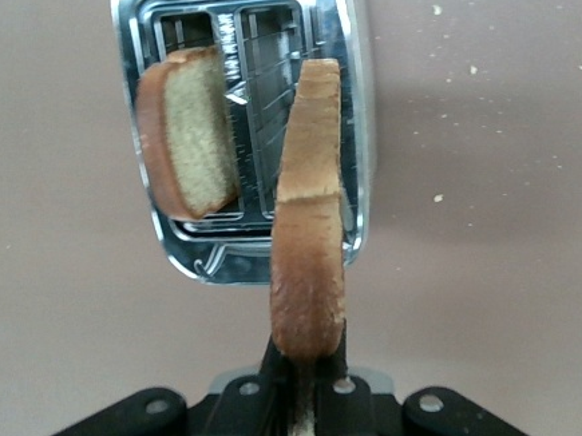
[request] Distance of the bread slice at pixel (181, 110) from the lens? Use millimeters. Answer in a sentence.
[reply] Along the camera's viewing axis, the bread slice at pixel (181, 110) is 305mm out.
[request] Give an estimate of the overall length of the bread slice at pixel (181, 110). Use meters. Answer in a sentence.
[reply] Physically, the bread slice at pixel (181, 110) is about 0.10m in length.
